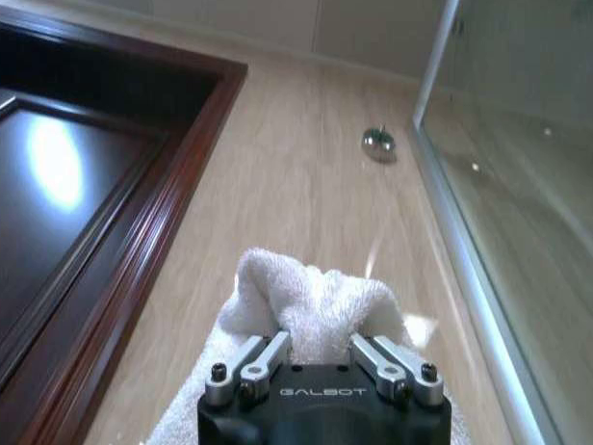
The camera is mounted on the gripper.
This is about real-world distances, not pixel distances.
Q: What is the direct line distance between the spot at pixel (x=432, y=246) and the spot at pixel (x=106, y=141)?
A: about 82.8 cm
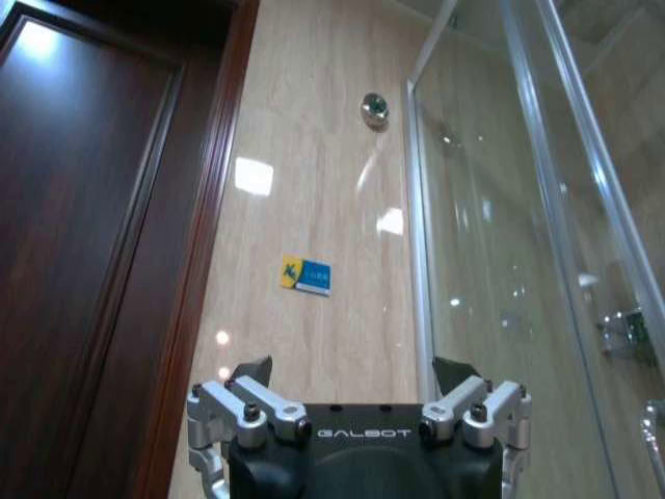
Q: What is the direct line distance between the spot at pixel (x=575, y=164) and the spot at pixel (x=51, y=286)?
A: about 100.4 cm
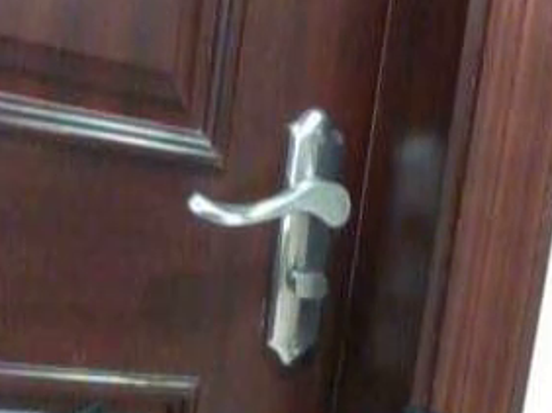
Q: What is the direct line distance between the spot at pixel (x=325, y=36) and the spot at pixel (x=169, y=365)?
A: about 21.4 cm
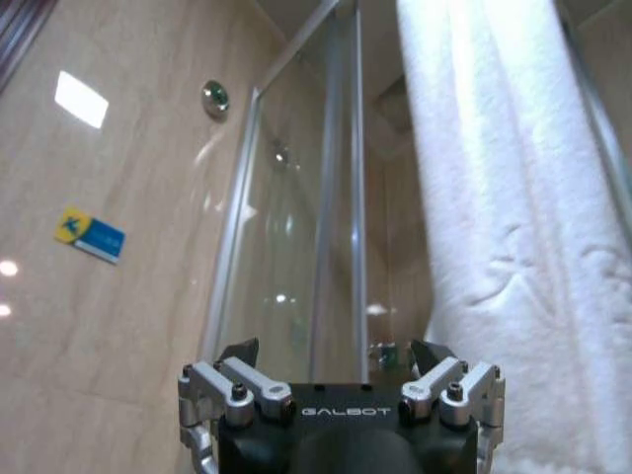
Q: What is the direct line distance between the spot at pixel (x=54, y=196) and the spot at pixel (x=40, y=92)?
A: about 17.8 cm
